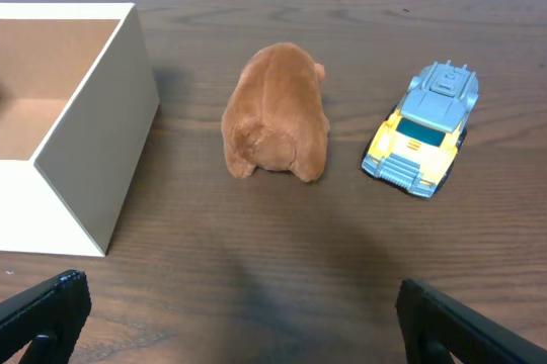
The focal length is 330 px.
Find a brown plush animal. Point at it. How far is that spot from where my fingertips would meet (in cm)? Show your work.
Where the fingertips would meet: at (239, 301), depth ~ 9.5 cm
Brown plush animal: at (278, 114), depth ~ 23.2 cm
Ahead = object depth - fingertip depth = 23.2 - 9.5 = 13.7 cm
Right of the fingertips ~ 2.7 cm
Down from the fingertips ~ -8.1 cm
Distance = sqrt(ahead**2 + right**2 + down**2) = sqrt(13.7**2 + 2.7**2 + (-8.1)**2) = 16.1 cm
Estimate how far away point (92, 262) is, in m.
0.238
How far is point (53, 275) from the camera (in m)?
0.232
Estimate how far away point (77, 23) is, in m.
0.293
